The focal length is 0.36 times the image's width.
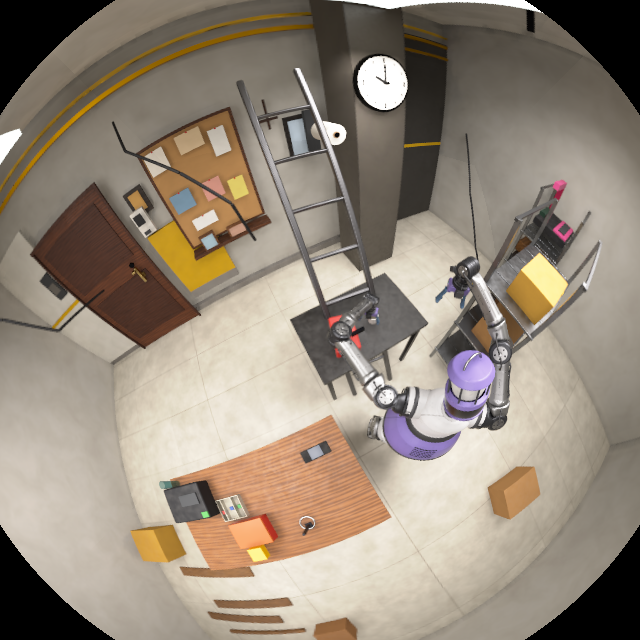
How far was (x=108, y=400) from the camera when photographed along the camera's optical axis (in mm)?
2163

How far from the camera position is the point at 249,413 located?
82.71 inches

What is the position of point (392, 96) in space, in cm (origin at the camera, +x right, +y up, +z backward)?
(56.5, 174.1, -110.8)

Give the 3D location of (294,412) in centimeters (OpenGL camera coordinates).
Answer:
(-24.4, -88.7, -206.5)

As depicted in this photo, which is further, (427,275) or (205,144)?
(427,275)

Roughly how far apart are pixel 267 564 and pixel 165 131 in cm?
402.2

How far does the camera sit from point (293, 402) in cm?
211.7

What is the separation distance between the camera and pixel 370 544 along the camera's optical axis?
1.310 metres

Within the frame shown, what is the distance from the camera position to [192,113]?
1.138 m

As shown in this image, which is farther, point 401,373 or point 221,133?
point 401,373

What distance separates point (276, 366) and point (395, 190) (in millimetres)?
2215

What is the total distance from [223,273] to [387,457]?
2719mm

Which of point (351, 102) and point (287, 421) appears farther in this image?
point (287, 421)

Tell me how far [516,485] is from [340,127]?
131.10 inches

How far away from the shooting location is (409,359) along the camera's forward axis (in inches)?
85.85

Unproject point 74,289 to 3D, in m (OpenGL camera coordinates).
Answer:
(-2.710, 0.337, -1.457)

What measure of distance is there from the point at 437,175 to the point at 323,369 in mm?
3408

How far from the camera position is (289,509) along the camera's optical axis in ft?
3.423

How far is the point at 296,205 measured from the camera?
2441 mm

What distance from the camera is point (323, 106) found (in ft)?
5.142

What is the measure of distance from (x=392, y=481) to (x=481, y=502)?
3.319 ft
